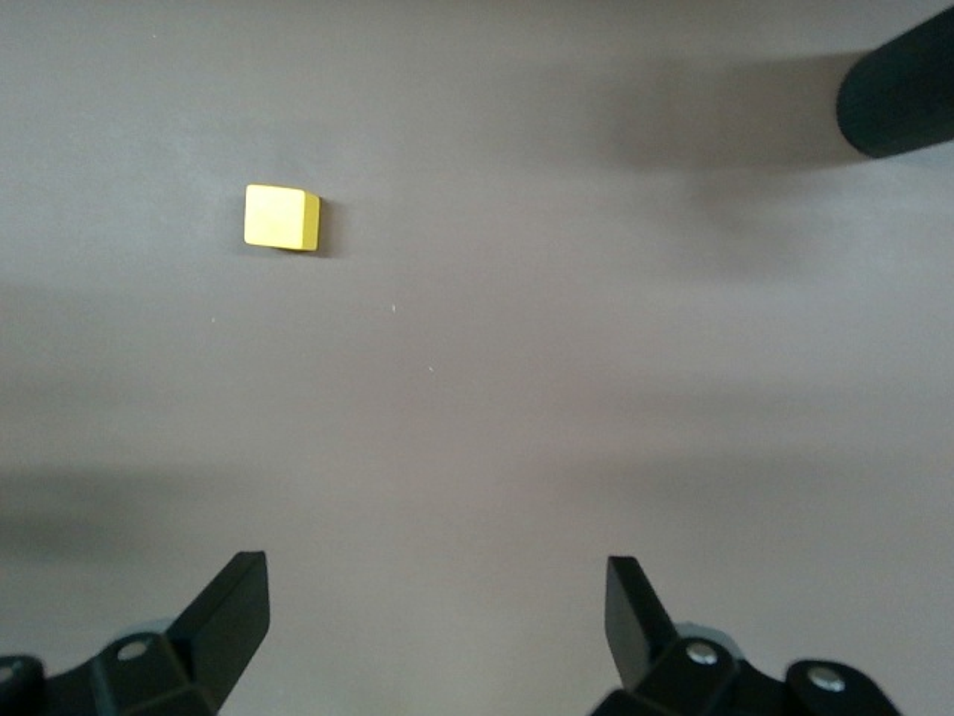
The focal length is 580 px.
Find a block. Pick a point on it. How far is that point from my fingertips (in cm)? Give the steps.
Where the fingertips would meet: at (442, 570), depth ≈ 16.4 cm
Block: at (280, 220), depth ≈ 48.3 cm
Forward = object depth − fingertip depth = 48.3 − 16.4 = 31.9 cm
Right of the fingertips ≈ -15.7 cm
Down from the fingertips ≈ -17.8 cm
Total distance = √(forward² + right² + down²) = √(31.9² + (-15.7)² + (-17.8)²) = 39.8 cm
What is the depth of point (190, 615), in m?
0.12
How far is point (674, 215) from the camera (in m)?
0.54
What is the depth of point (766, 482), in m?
0.58
